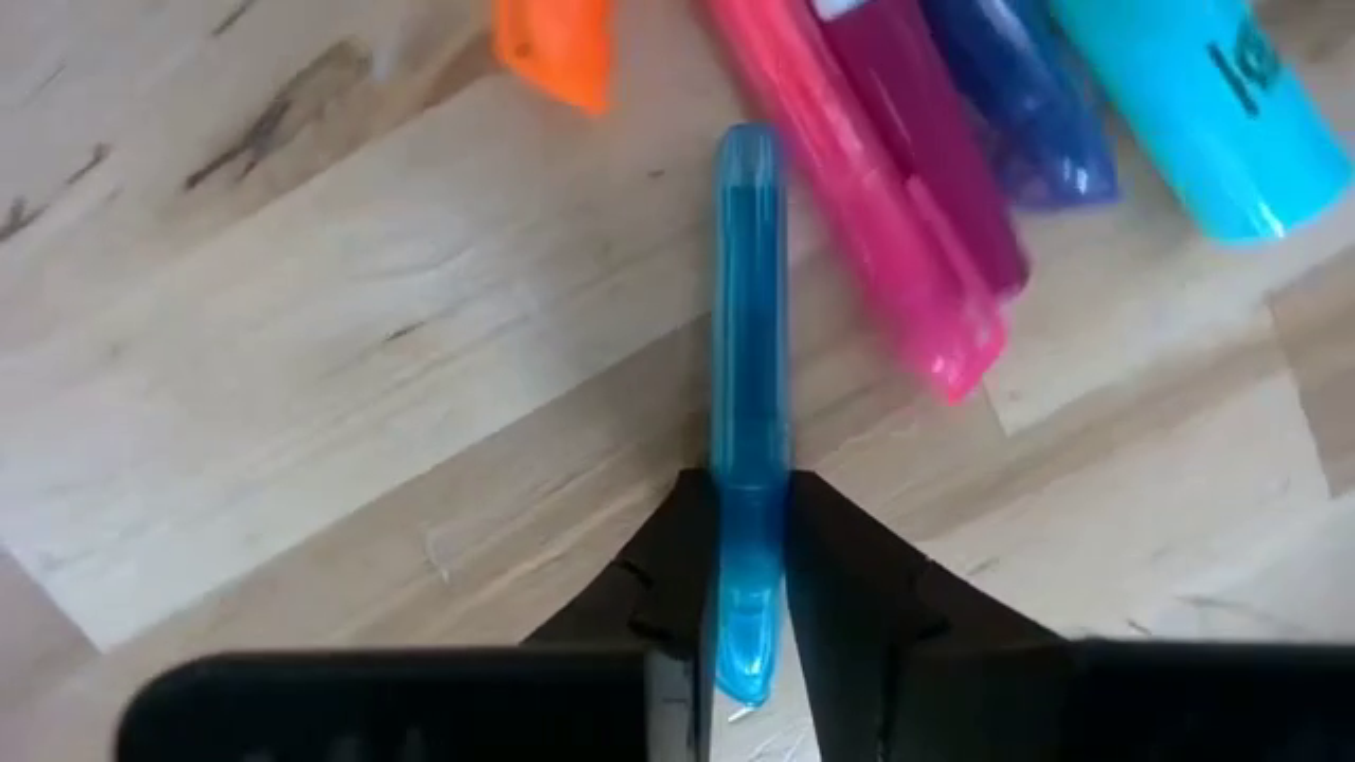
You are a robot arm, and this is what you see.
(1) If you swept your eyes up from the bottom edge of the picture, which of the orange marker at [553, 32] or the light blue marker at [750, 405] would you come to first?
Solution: The light blue marker.
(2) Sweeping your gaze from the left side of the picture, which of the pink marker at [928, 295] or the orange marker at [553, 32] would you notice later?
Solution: The pink marker.
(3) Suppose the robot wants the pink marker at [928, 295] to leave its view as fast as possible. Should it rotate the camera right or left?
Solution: Left.
